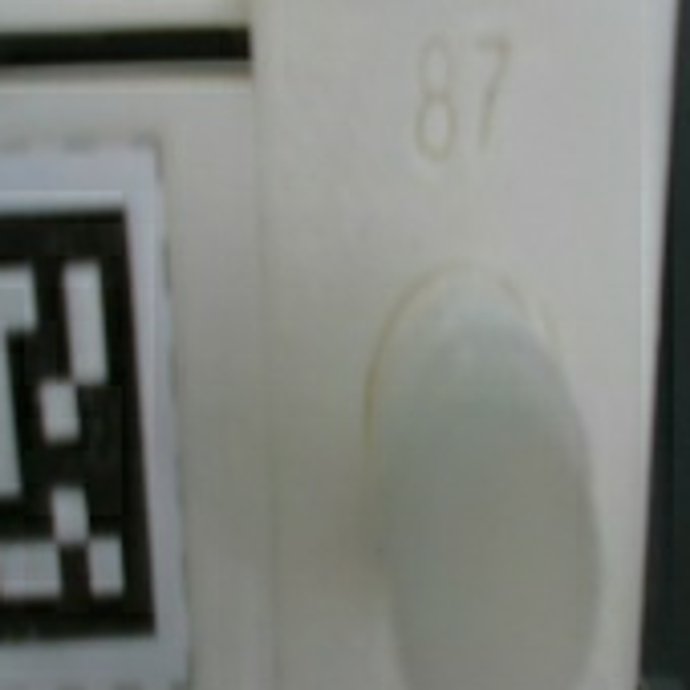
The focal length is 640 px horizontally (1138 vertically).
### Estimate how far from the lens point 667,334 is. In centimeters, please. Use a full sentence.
From where the picture was taken, point 667,334 is about 14.8 cm away.

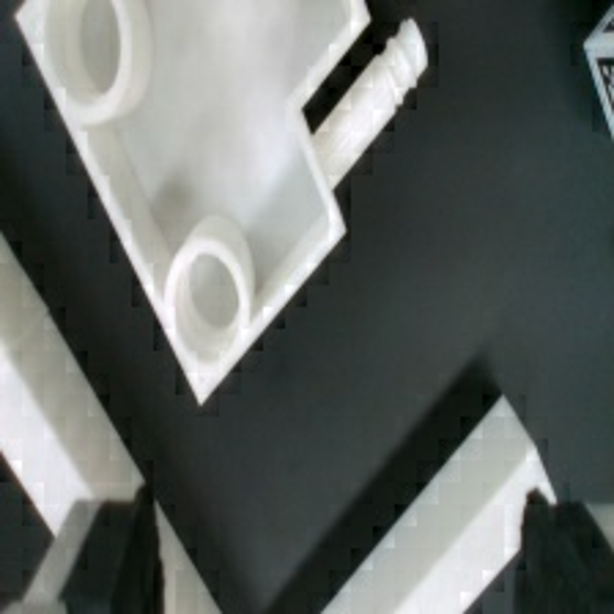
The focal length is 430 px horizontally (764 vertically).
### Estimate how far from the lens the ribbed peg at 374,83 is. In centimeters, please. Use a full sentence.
From where the picture was taken, the ribbed peg at 374,83 is about 16.9 cm away.

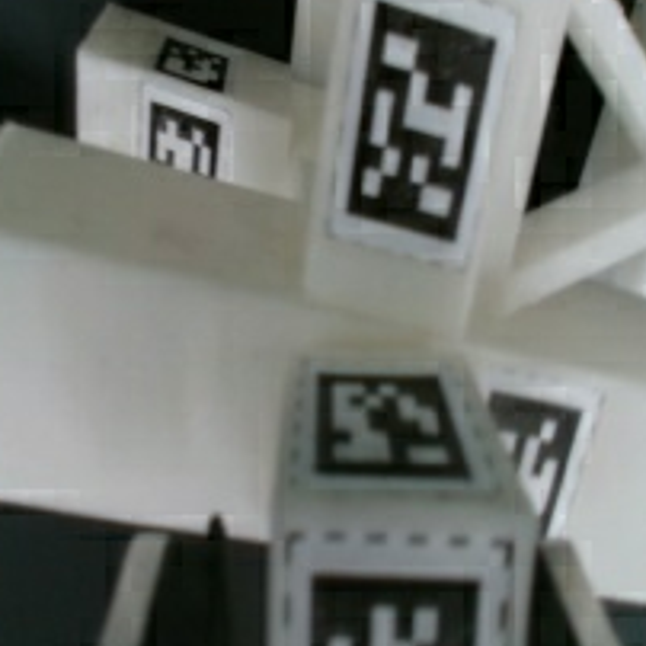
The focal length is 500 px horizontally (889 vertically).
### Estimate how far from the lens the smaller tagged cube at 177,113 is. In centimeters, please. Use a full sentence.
From where the picture was taken, the smaller tagged cube at 177,113 is about 15.0 cm away.

